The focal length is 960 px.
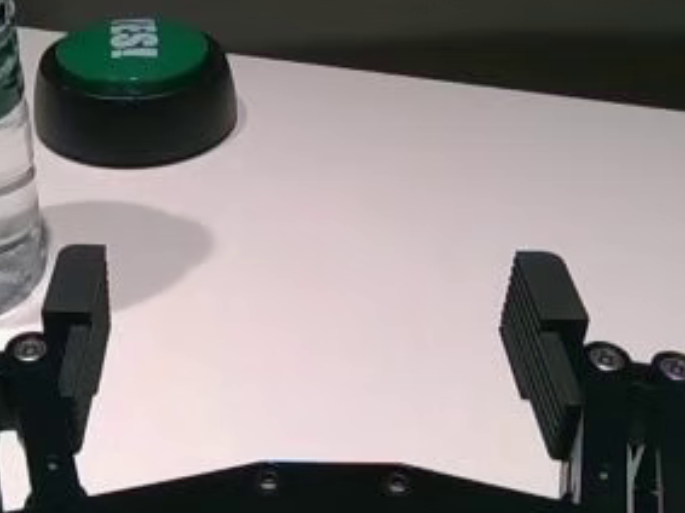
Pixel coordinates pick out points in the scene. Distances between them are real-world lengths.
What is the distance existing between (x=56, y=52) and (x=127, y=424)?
0.18 m

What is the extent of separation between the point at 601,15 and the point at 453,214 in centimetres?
65.5

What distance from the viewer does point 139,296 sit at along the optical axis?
307 mm

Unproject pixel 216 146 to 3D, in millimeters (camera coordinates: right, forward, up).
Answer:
(-52, 388, 45)

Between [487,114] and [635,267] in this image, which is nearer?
[635,267]

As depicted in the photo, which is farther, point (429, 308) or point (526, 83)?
point (526, 83)

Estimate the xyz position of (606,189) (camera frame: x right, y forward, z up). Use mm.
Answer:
(100, 377, 26)

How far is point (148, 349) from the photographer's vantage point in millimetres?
287

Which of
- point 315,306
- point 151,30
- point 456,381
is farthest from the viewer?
point 151,30

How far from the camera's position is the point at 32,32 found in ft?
1.54

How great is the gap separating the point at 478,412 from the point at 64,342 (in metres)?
0.15

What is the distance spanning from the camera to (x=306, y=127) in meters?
0.41

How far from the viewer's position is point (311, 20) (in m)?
0.95

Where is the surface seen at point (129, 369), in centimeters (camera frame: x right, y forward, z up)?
(-6.3, 28.0, -3.3)

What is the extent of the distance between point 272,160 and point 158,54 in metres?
0.06

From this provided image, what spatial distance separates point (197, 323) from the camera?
29.9 centimetres

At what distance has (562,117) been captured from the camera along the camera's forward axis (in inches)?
16.72

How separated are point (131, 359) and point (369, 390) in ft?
0.23

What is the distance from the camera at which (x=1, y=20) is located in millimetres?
248

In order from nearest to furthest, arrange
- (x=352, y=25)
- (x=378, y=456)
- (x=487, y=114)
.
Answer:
(x=378, y=456)
(x=487, y=114)
(x=352, y=25)

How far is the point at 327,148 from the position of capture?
1.285 feet

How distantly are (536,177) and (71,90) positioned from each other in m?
0.18

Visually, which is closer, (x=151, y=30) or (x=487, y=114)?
(x=151, y=30)
